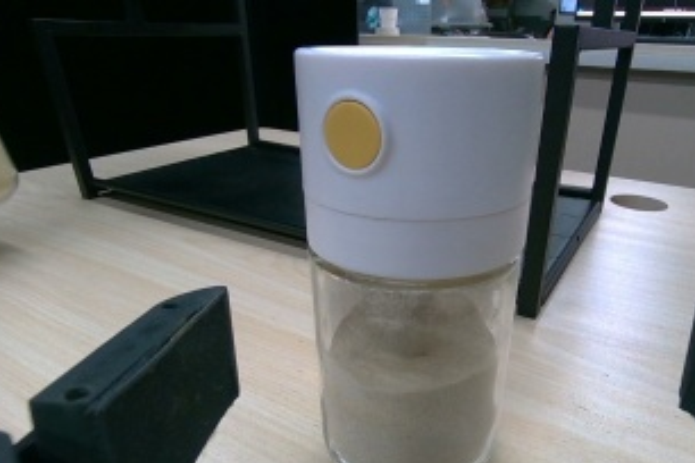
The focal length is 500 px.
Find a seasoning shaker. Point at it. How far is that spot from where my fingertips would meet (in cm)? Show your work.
Where the fingertips would meet: at (448, 311), depth ≈ 11.2 cm
Seasoning shaker: at (419, 262), depth ≈ 11.0 cm
Ahead = object depth − fingertip depth = 11.0 − 11.2 = -0.2 cm
Right of the fingertips ≈ -0.7 cm
Down from the fingertips ≈ -1.1 cm
Distance = √(ahead² + right² + down²) = √((-0.2)² + (-0.7)² + (-1.1)²) = 1.3 cm
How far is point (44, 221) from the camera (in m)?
0.374
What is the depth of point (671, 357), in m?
0.230
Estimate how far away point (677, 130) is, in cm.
136.0
